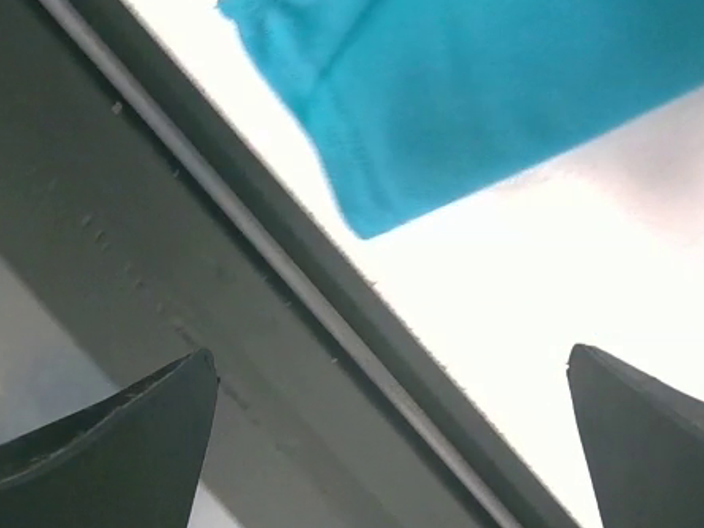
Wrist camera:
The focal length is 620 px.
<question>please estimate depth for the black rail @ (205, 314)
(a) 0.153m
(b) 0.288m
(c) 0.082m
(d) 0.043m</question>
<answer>(b)</answer>
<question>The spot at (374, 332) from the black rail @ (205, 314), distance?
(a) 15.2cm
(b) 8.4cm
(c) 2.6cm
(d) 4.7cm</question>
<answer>(b)</answer>
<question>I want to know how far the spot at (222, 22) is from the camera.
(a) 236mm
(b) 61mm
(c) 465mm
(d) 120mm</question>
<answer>(a)</answer>
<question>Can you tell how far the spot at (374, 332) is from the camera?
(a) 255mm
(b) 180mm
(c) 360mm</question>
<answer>(a)</answer>
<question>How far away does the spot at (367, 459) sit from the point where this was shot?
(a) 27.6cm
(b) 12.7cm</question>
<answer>(a)</answer>
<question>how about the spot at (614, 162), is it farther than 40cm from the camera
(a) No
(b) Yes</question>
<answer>(a)</answer>
